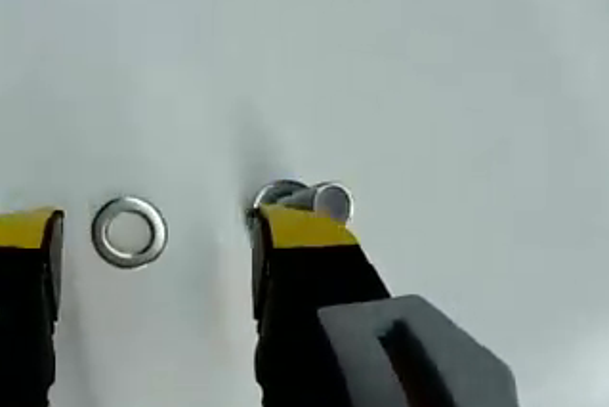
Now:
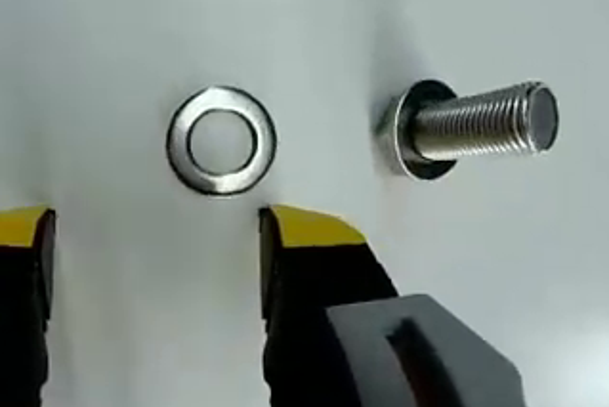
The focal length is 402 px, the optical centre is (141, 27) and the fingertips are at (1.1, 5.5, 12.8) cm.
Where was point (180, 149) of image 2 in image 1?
[101, 237]
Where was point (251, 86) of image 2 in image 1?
[147, 195]
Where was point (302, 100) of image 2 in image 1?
[186, 200]
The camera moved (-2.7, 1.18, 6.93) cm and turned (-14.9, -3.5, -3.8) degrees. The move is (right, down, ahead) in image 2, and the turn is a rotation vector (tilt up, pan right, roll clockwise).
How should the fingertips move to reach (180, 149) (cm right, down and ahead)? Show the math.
Match in image 1: (101, 237)
Lens distortion: too large to triangulate
Depth ≈ 13.2 cm
Right of the camera = (x - centre x) × depth / focal length = (180 - 141) × 13.2 / 402 = 1.3 cm
Down from the camera = (y - centre y) × depth / focal length = (149 - 27) × 13.2 / 402 = 4.0 cm
Offset = (right, down, depth) - fingertips = (1.3, 4.0, 13.2) - (1.1, 5.5, 12.8) = (0.2, -1.5, 0.4) cm
Between the fingers? maybe
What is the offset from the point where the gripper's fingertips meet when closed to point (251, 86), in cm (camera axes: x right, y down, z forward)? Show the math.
Match in image 1: (147, 195)
Lens distortion: small
With the camera's turn undone = (147, 195) rotated by (14.9, 3.5, 3.8) degrees = (163, 83)
Parallax in x = 163 - 251 = -88 px
Pixels from centre = 163 - 141 = 22 px
Depth = (focal length × move right - pixels from centre × move ahead) / parallax = (402 × (-2.7) - 22 × 6.93) / (-88) = (-1085.4 - 152.46) / (-88) = -1237.86 / (-88) = 14.1 cm
Right of the camera = (x - centre x) × depth / focal length = (251 - 141) × 14.1 / 402 = 3.9 cm
Down from the camera = (y - centre y) × depth / focal length = (86 - 27) × 14.1 / 402 = 2.1 cm
Offset = (right, down, depth) - fingertips = (3.9, 2.1, 14.1) - (1.1, 5.5, 12.8) = (2.8, -3.4, 1.3) cm
Between the fingers? no
